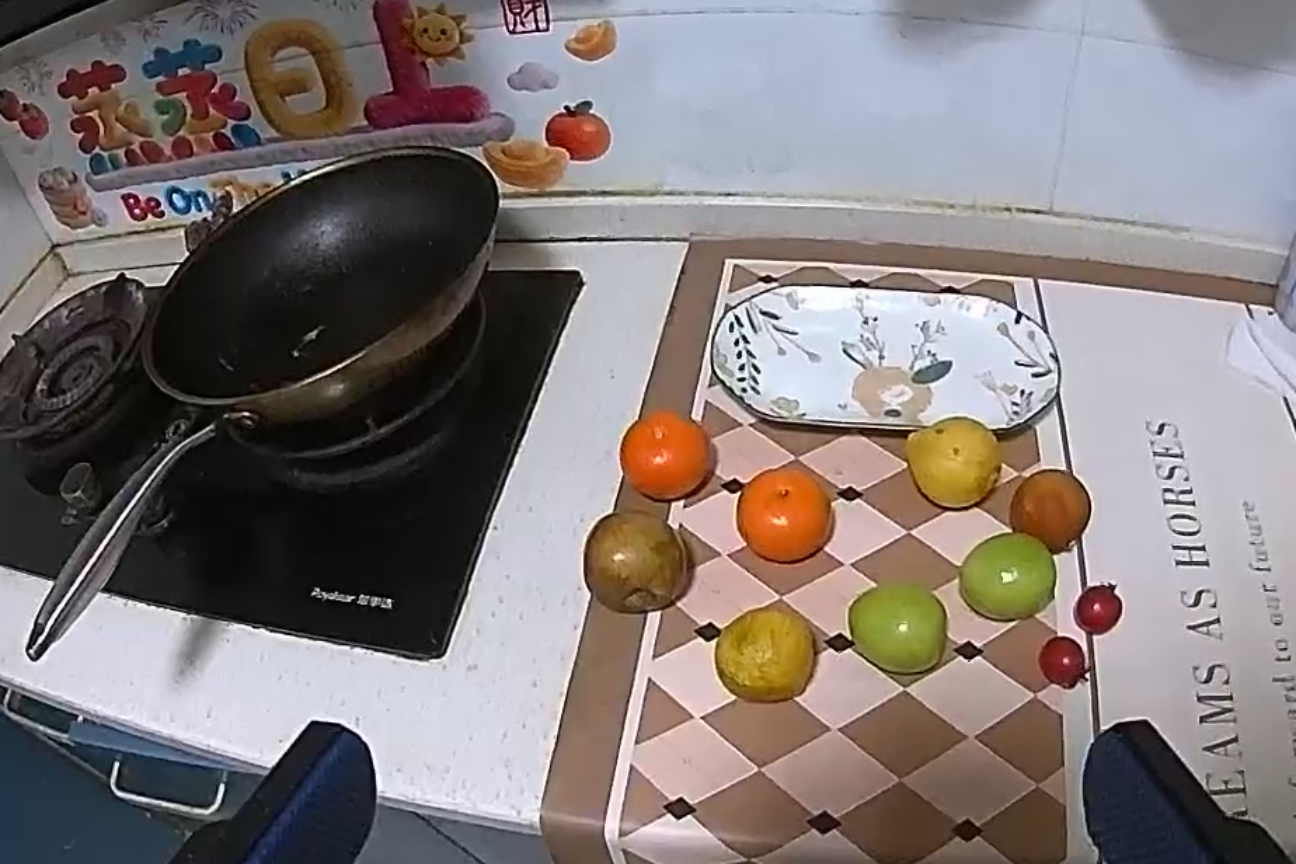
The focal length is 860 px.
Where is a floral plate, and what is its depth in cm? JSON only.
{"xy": [794, 354], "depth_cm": 69.7}
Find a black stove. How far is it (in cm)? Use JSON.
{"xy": [342, 530], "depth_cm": 61.1}
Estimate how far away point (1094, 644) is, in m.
0.522
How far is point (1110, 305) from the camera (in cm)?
73.2
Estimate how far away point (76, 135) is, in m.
0.761
